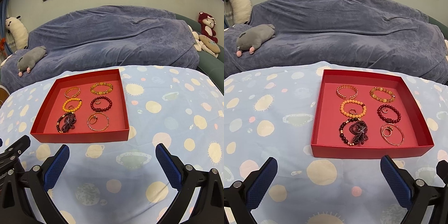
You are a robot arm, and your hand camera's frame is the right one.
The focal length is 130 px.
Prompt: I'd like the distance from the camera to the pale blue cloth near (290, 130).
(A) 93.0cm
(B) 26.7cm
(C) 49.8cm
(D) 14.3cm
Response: B

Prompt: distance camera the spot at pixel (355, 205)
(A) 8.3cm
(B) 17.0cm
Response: B

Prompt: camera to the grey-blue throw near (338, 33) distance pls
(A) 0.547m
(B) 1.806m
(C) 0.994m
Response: C

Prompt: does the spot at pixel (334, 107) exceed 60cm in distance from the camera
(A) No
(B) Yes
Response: A

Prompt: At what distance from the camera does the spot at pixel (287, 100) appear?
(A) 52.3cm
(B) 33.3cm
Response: B

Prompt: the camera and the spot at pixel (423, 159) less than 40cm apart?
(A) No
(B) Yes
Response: B

